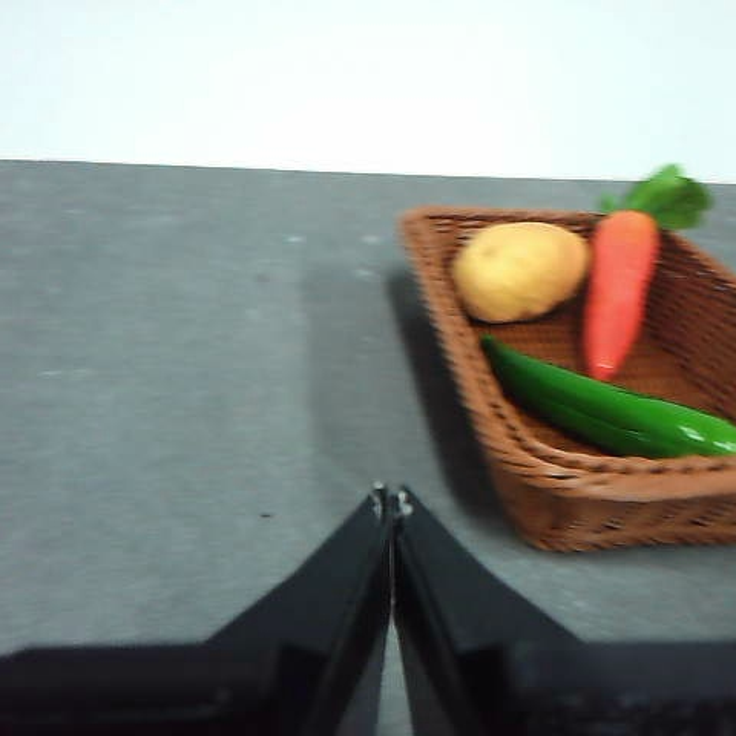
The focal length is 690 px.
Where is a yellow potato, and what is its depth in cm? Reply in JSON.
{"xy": [519, 269], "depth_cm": 42.0}
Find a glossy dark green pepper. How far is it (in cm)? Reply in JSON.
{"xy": [627, 422], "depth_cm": 32.2}
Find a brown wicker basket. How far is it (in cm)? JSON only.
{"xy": [719, 351], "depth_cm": 39.9}
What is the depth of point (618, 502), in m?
0.26
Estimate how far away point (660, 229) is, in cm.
47.6
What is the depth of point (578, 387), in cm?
33.9
